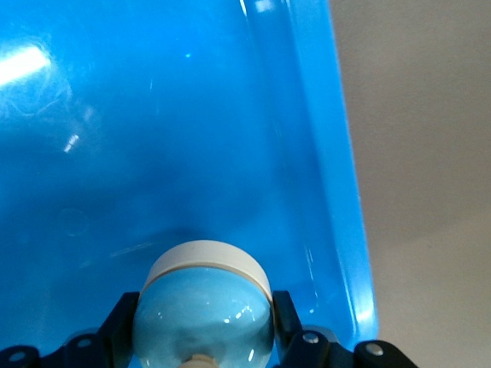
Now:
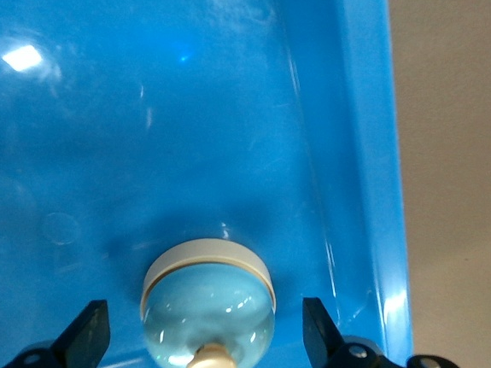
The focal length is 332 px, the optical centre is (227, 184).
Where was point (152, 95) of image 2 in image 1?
[149, 108]
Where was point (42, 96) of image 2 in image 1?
[57, 109]
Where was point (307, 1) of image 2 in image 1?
[275, 31]
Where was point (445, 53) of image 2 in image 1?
[398, 69]
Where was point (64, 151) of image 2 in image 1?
[75, 155]
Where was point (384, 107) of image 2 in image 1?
[338, 118]
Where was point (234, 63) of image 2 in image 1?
[217, 80]
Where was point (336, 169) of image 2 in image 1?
[305, 169]
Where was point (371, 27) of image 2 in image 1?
[324, 55]
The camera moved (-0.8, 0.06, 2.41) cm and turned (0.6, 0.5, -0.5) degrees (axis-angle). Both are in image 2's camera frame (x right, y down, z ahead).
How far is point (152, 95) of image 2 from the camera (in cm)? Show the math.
In image 1: (149, 108)
Lens distortion: small
Corrected for the turn = (149, 108) rotated by (-0.6, -0.5, 0.5) degrees = (147, 111)
Parallax in y = 111 − 95 = 16 px
Pixels from centre = 111 − 184 = -73 px
Depth = (focal length × move down − pixels from centre × move ahead) ÷ parallax = (332 × 0.06 − (-73) × 2.41) ÷ 16 = (19.92 − (-175.93)) ÷ 16 = 195.85 ÷ 16 = 12.2 cm
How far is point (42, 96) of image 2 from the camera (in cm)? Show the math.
In image 1: (57, 109)
Lens distortion: small
Corrected for the turn = (57, 109) rotated by (-0.6, -0.5, 0.5) degrees = (54, 111)
Parallax in y = 111 − 96 = 15 px
Pixels from centre = 111 − 184 = -73 px
Depth = (focal length × move down − pixels from centre × move ahead) ÷ parallax = (332 × 0.06 − (-73) × 2.41) ÷ 15 = (19.92 − (-175.93)) ÷ 15 = 195.85 ÷ 15 = 13.1 cm
